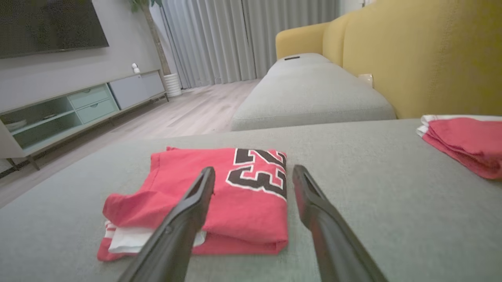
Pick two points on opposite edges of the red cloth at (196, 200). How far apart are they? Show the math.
Actual size ≈ 19.7 cm
Edge pixels: (106, 199), (286, 202)
Size in pixels = sqrt((286 - 106)^2 + (202 - 199)^2) = 180 px
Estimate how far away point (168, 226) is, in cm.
6.9
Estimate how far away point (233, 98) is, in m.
2.538
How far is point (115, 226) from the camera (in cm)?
22.0
